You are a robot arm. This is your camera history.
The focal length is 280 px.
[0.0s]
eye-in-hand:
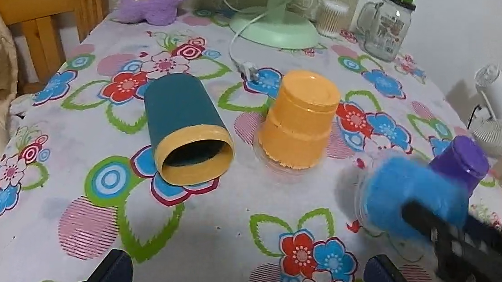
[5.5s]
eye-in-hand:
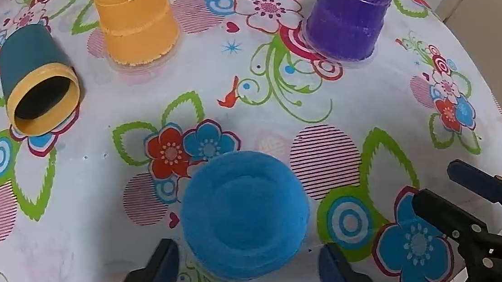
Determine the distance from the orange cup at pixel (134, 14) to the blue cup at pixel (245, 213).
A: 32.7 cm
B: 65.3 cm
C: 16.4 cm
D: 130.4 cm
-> C: 16.4 cm
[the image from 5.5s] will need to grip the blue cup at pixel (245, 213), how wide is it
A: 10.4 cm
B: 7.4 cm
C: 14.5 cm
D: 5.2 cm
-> D: 5.2 cm
